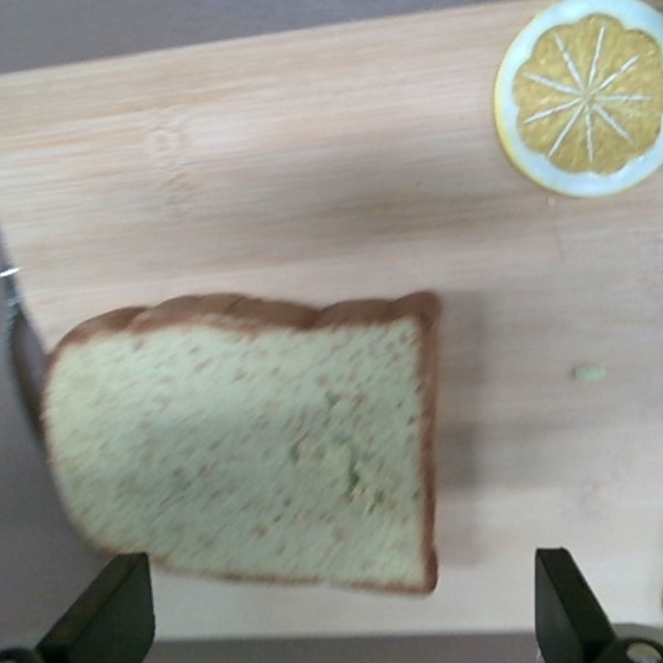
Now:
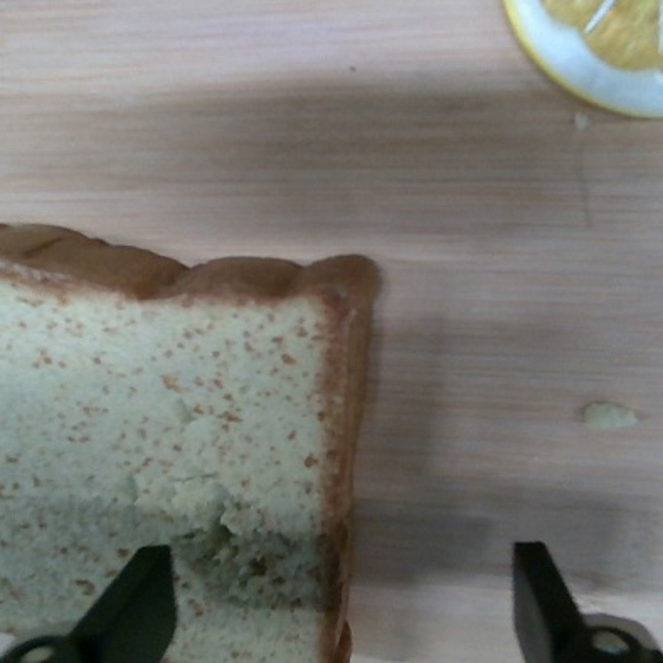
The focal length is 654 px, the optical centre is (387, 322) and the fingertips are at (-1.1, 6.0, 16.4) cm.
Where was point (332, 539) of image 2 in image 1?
[426, 471]
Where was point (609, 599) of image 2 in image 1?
[606, 497]
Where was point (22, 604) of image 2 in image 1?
[213, 552]
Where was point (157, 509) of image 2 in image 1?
[311, 467]
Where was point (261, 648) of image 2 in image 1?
[382, 557]
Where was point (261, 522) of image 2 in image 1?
[380, 466]
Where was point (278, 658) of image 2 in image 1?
[394, 563]
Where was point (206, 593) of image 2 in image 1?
[344, 522]
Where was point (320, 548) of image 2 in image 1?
[419, 478]
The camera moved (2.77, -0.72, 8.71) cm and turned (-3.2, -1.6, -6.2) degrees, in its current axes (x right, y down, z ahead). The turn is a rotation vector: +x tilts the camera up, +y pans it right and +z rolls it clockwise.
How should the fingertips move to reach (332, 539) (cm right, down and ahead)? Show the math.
Same point in image 1: (426, 471)
Lens distortion: small
With the camera's turn undone = (426, 471) rotated by (3.2, 1.6, 6.2) degrees = (430, 438)
Disparity in y = 438 − 539 = -101 px
Pixels from centre = 438 − 322 = 116 px
Depth = (focal length × move down − pixels from centre × move ahead) ÷ disparity = (654 × (-0.72) − 116 × 8.71) ÷ (-101) = (-470.88 − 1010.36) ÷ (-101) = -1481.24 ÷ (-101) = 14.7 cm
Right of the camera = (x − centre x) × depth ÷ focal length = (332 − 387) × 14.7 ÷ 654 = -1.2 cm
Down from the camera = (y − centre y) × depth ÷ focal length = (539 − 322) × 14.7 ÷ 654 = 4.9 cm
From the fingertips = (right, down, depth) − fingertips = (-1.2, 4.9, 14.7) − (-1.1, 6.0, 16.4) = (-0.1, -1.1, -1.7) cm
Between the fingers? maybe
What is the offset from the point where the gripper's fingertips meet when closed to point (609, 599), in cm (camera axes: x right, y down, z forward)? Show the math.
Same point in image 1: (606, 497)
Lens distortion: small
With the camera's turn undone = (606, 497) rotated by (3.2, 1.6, 6.2) degrees = (605, 483)
Disparity in y = 483 − 599 = -116 px
Pixels from centre = 483 − 322 = 161 px
Depth = (focal length × move down − pixels from centre × move ahead) ÷ disparity = (654 × (-0.72) − 161 × 8.71) ÷ (-116) = (-470.88 − 1402.31) ÷ (-116) = -1873.19 ÷ (-116) = 16.1 cm
Right of the camera = (x − centre x) × depth ÷ focal length = (609 − 387) × 16.1 ÷ 654 = 5.5 cm
Down from the camera = (y − centre y) × depth ÷ focal length = (599 − 322) × 16.1 ÷ 654 = 6.8 cm
From the fingertips = (right, down, depth) − fingertips = (5.5, 6.8, 16.1) − (-1.1, 6.0, 16.4) = (6.6, 0.8, -0.3) cm
Between the fingers? no
